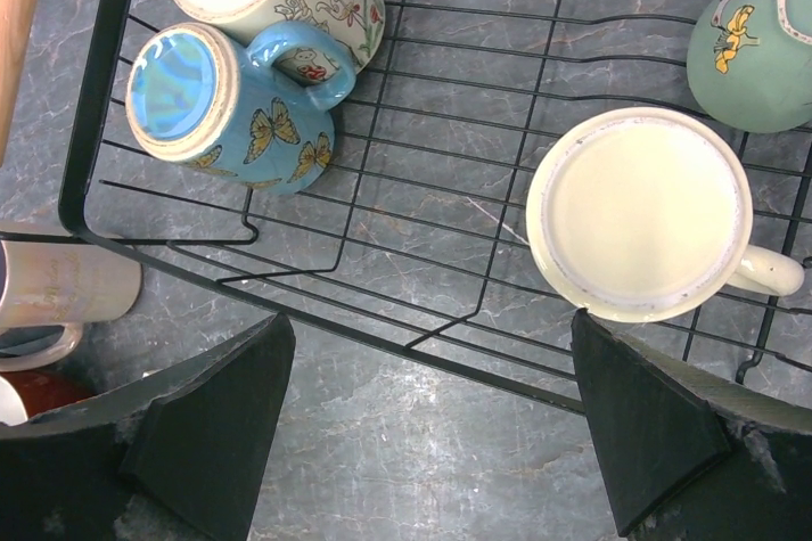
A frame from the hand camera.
If the blue butterfly mug near (226, 119) were pushed directly away from the pink-beige mug near (27, 284), would it move to the right or left in the image?
Right.

Turned upside down by a half turn, would the image show the green mug near (778, 44) in its right half?
No.

If the next step is grabbing the green mug near (778, 44), which way, left or right in the camera image, should the gripper head?
Right.

A rope from the camera is just long enough to reach the green mug near (778, 44). Would it reach the pink-beige mug near (27, 284) too?
No.

Is pulling the blue butterfly mug near (226, 119) to the left in the photo a way to move it away from the pink-beige mug near (27, 284)?
No.

If the pink-beige mug near (27, 284) were picked up and set down right beside the green mug near (778, 44), would it have moved mostly toward the camera or away from the camera?
Toward the camera.

